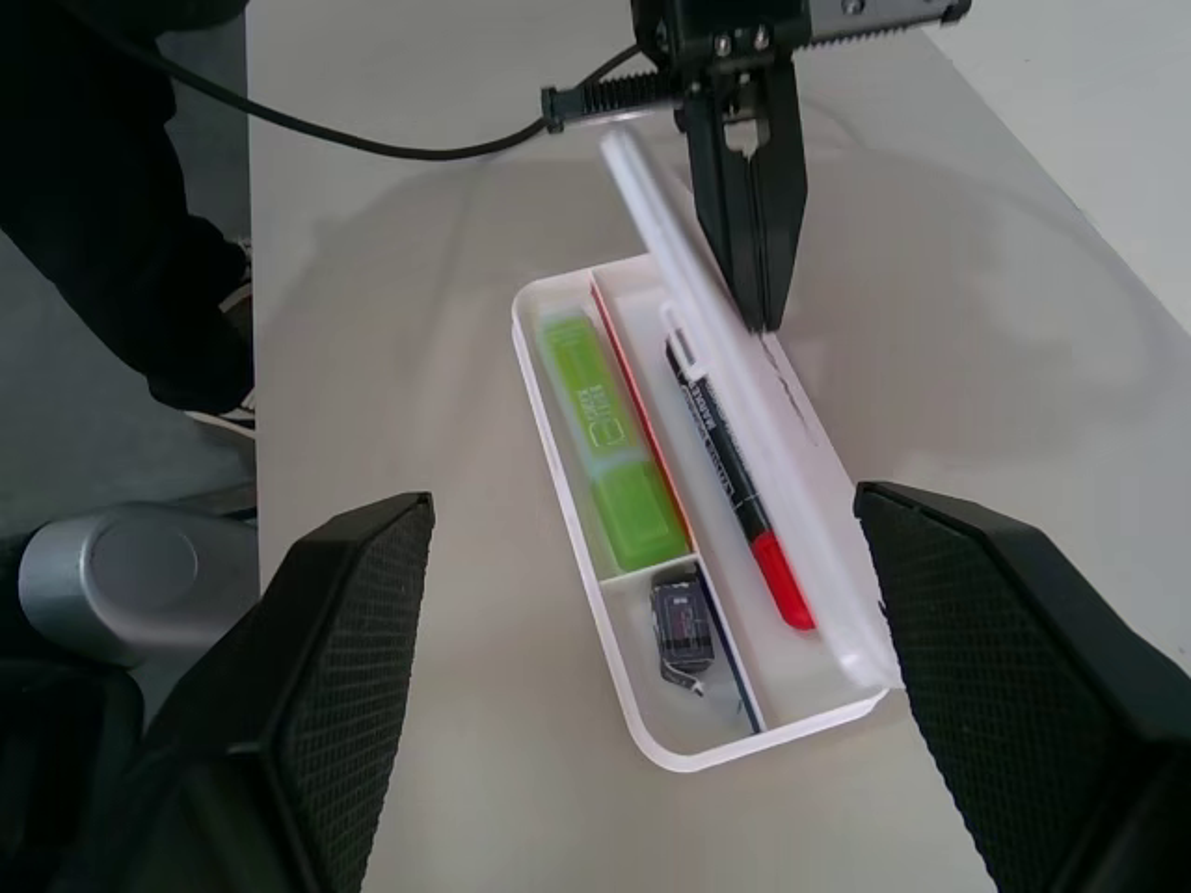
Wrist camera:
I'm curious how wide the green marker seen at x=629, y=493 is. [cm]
Probably around 2.3cm.
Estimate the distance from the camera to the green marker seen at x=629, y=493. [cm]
Somewhere near 26.2cm.
